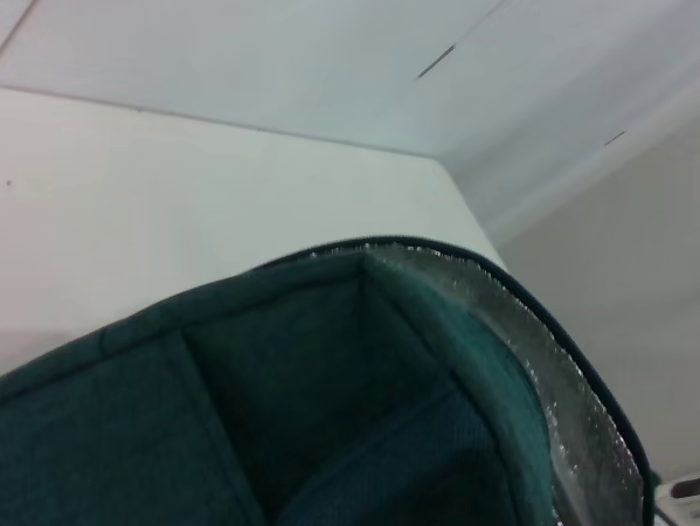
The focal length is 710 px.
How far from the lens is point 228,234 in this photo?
1.623 ft

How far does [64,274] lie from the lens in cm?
37.5

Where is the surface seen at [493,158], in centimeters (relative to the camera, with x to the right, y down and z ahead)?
(19.9, -14.5, 99.0)

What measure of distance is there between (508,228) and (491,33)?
2.734 ft

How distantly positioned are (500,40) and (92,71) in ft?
1.269

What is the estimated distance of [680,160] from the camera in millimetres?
1394

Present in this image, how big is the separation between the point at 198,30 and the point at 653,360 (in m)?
1.288

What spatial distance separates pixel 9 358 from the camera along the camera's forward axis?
325mm

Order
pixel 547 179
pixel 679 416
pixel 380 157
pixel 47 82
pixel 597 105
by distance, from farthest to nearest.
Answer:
1. pixel 679 416
2. pixel 547 179
3. pixel 597 105
4. pixel 380 157
5. pixel 47 82

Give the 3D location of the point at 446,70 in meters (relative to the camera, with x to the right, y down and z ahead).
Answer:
(0.091, -0.181, 0.674)

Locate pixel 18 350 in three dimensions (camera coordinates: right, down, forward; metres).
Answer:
(-0.153, 0.040, 0.330)

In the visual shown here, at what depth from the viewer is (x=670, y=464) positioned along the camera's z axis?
4.888 feet

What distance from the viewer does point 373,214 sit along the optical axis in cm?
68.1

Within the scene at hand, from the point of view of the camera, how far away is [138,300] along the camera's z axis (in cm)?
40.1

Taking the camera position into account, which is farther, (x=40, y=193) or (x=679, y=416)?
(x=679, y=416)

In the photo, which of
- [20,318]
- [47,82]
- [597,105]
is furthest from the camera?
[597,105]

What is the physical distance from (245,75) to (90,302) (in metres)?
0.224

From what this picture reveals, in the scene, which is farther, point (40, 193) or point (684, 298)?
point (684, 298)

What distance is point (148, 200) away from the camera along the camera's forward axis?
0.454m

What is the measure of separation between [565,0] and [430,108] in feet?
0.521

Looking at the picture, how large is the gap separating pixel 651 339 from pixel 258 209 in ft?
3.820

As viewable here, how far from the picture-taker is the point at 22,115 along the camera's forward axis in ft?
1.365

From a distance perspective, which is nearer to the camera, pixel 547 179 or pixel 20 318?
pixel 20 318
